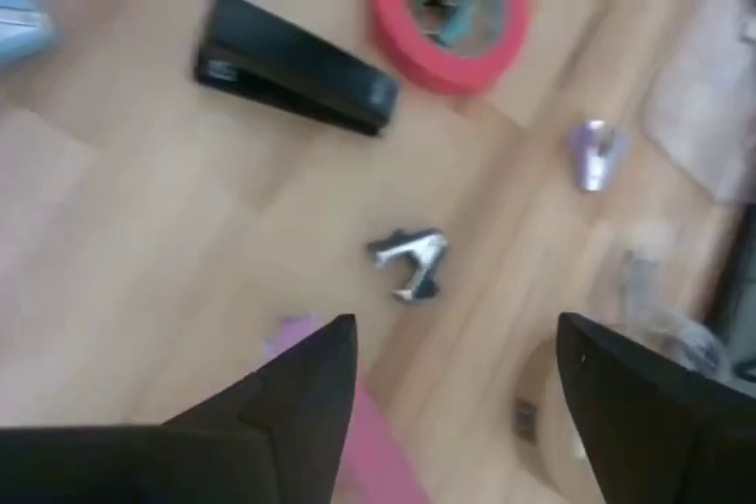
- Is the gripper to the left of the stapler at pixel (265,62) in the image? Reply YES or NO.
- NO.
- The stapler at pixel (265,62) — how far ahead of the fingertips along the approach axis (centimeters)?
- Roughly 17 centimeters.
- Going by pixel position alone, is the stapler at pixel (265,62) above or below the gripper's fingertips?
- Above.
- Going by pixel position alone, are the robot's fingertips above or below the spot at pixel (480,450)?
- Above.
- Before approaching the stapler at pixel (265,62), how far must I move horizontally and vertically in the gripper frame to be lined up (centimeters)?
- Left by 9 centimeters / up by 7 centimeters.
